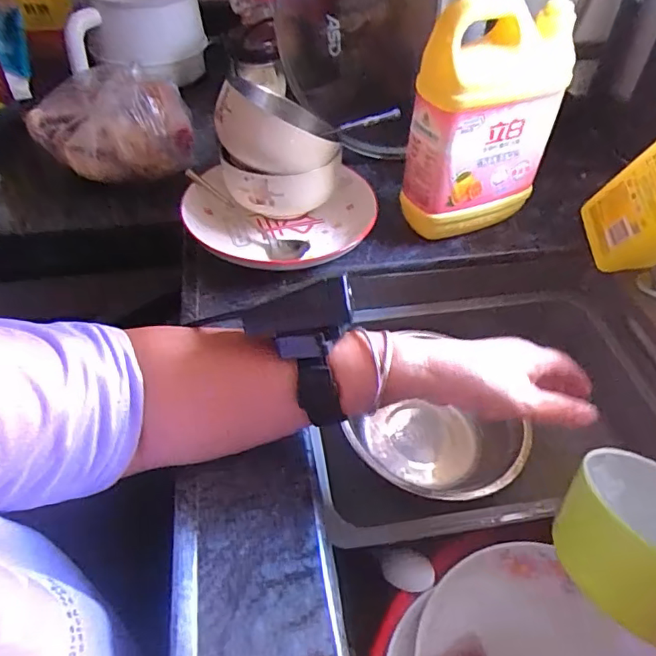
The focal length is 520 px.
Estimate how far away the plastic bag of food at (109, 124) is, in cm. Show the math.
Opposite edges: (25, 125), (192, 125)
Physical span ≈ 18.5 cm
Span in pixels = 192 − 25 = 167 px
Distance = focal length × physical span / span in pixels = 520 × 18.5 / 167 = 57.6 cm
